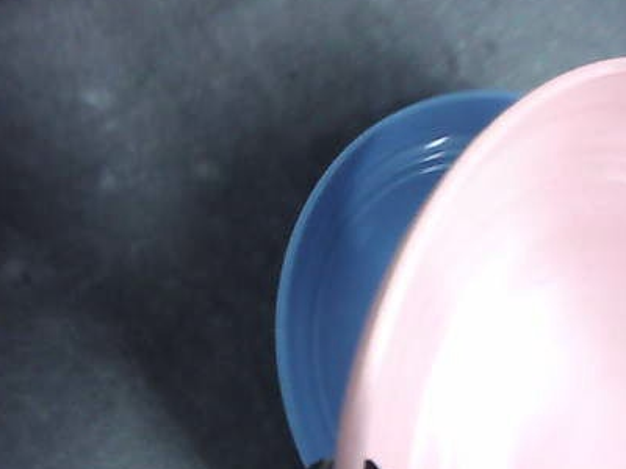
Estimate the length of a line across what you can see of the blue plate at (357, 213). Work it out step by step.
Real size ≈ 12.2 cm
Opposite edges: (283, 399), (438, 97)
Size in the image = sqrt((438 - 283)^2 + (399 - 97)^2) = 339 px
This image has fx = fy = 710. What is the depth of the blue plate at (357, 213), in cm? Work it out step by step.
Depth = focal length * real size / size in the image = 710 * 12.2 / 339 = 25.6 cm
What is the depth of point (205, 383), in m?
0.243
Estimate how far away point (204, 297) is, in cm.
24.9
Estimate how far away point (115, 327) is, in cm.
23.6
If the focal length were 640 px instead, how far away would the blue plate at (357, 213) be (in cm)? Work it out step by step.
Depth = focal length * real size / size in the image = 640 * 12.2 / 339 = 23.0 cm
